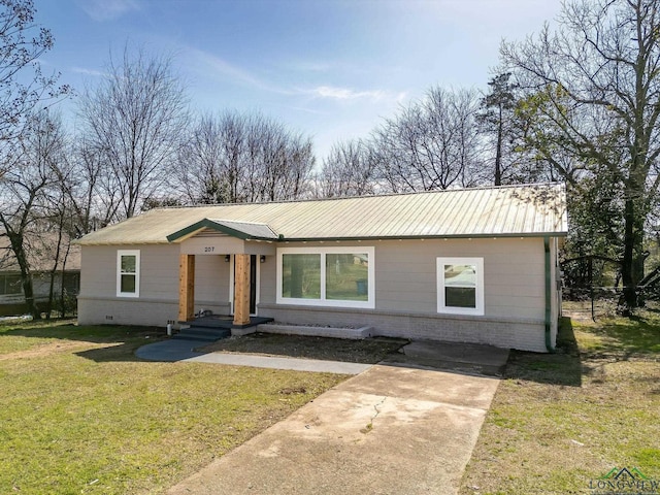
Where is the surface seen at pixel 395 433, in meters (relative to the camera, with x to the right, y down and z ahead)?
(0.74, 2.11, 4.79)

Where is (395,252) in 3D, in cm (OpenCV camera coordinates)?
(169, 12, 1091)

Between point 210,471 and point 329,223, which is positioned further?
point 329,223

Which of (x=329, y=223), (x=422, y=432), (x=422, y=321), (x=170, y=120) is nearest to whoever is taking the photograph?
(x=422, y=432)

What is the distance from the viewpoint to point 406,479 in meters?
3.73

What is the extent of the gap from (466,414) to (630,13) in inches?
652

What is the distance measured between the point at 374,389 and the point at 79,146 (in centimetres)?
2202

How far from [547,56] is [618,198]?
6.13 metres

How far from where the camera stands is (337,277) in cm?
1170

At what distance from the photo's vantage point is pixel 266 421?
5.22m

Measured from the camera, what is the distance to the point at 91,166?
2261 cm

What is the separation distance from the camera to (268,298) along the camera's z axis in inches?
491

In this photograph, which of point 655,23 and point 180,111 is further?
point 180,111

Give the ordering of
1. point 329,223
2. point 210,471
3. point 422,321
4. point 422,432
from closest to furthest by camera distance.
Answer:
point 210,471 < point 422,432 < point 422,321 < point 329,223

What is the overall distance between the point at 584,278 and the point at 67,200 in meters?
27.3

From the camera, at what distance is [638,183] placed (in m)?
14.6

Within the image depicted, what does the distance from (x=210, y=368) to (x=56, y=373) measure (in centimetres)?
279

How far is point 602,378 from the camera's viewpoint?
725 cm

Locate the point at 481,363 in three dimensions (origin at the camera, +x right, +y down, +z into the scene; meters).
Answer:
(2.94, 2.26, 8.23)

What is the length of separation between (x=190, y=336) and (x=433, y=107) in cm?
2268

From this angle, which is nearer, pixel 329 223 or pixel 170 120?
pixel 329 223

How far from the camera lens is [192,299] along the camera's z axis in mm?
12641

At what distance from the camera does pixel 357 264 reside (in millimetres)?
11414
